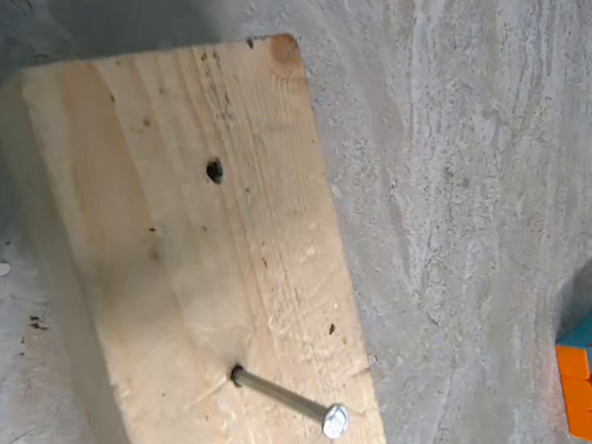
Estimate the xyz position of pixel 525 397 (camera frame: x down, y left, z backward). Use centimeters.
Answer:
(8.8, -12.2, -29.7)

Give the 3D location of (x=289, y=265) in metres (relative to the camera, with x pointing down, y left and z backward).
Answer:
(0.012, 0.002, -0.166)

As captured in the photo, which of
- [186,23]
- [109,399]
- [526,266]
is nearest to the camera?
[109,399]

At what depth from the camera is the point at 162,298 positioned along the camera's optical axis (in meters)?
0.146

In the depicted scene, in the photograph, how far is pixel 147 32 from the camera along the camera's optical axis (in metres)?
0.186

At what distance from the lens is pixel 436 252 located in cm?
25.8

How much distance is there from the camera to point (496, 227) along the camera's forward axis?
0.283 meters

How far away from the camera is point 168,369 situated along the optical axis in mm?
146

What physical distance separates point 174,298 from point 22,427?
0.192 ft

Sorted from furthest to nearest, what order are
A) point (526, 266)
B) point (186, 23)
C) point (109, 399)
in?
1. point (526, 266)
2. point (186, 23)
3. point (109, 399)

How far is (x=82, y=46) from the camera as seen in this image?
17.5 cm

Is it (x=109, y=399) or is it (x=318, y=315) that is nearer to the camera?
(x=109, y=399)

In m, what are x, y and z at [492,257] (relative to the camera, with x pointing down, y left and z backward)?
(0.017, -0.098, -0.281)

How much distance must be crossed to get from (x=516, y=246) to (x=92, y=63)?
0.228 metres

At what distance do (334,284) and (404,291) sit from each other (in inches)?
3.16

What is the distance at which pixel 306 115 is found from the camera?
0.559 ft

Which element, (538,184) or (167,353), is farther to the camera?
(538,184)

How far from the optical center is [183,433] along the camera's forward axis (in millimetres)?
148

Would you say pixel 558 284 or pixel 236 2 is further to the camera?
pixel 558 284

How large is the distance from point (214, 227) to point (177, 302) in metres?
0.020

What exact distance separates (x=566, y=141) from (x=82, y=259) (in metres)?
0.279

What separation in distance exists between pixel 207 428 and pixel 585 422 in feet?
0.821

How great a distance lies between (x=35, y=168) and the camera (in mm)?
137
